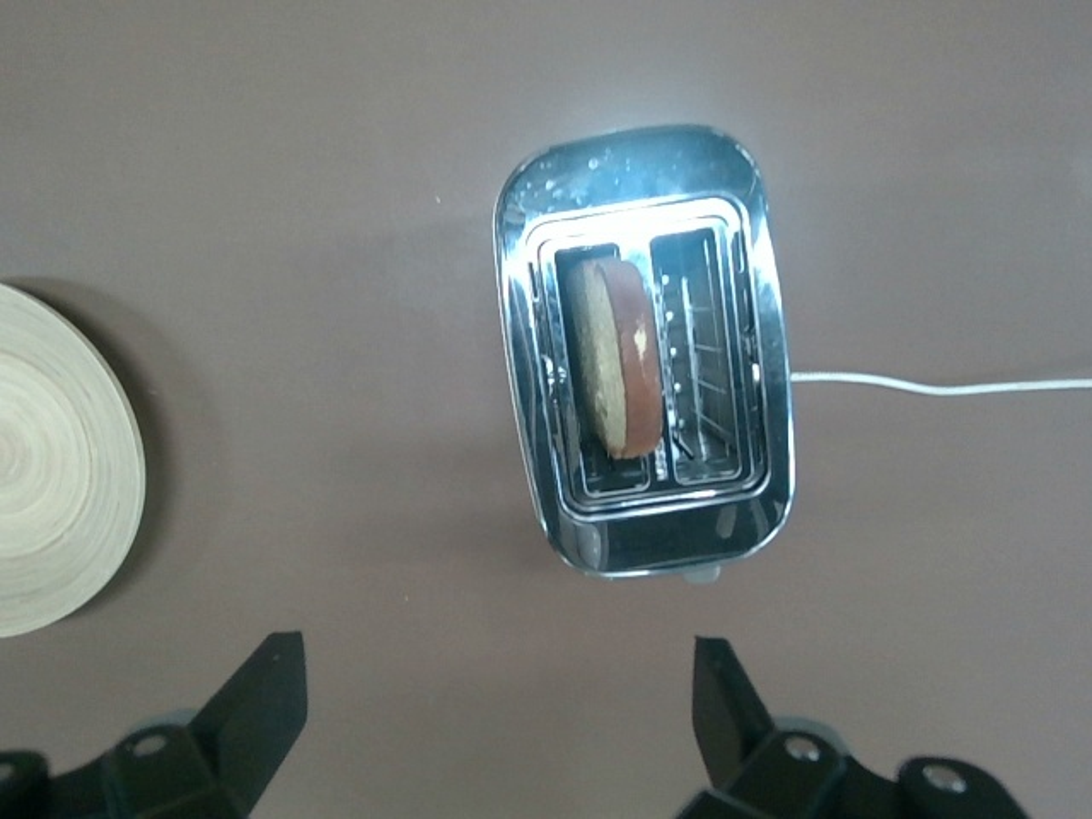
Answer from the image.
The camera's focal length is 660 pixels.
The toaster — depth (centimeters)? Reply in plain English.
=> 35.1 cm.
9 cm of clearance, enough for the toaster?
=> No
Can you tell how far the bread is from the camera (centimeters)? Reply in plain English.
=> It's roughly 32.2 cm from the lens.
The toaster, length end to end (centimeters)? Reply in plain English.
=> Somewhere around 24.6 cm.
